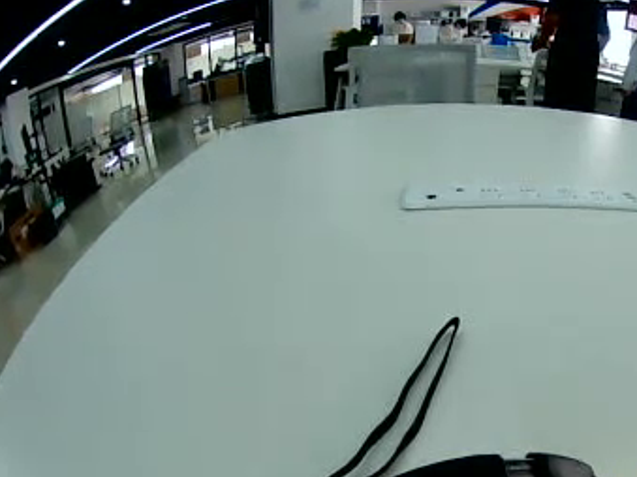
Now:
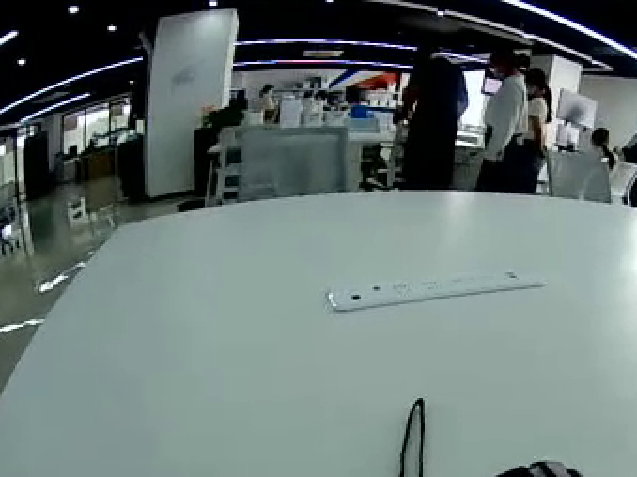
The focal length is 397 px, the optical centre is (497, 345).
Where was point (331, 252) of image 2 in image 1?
[424, 154]
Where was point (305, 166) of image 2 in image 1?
[438, 84]
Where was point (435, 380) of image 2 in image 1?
[491, 292]
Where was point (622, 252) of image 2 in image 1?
out of view
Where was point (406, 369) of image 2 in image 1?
[465, 276]
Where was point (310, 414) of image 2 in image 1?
[323, 319]
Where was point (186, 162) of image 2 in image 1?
[317, 81]
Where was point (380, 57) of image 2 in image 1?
out of view
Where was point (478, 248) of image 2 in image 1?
[596, 166]
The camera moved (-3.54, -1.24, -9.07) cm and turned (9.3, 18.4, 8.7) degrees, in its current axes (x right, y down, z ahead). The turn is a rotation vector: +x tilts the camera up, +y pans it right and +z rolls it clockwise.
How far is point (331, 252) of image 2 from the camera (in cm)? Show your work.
Same point in image 1: (424, 154)
Lens distortion: too large to triangulate
Estimated depth ≈ 55.2 cm
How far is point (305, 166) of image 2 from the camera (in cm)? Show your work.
Same point in image 1: (438, 84)
Lens distortion: too large to triangulate
Estimated depth ≈ 127.7 cm
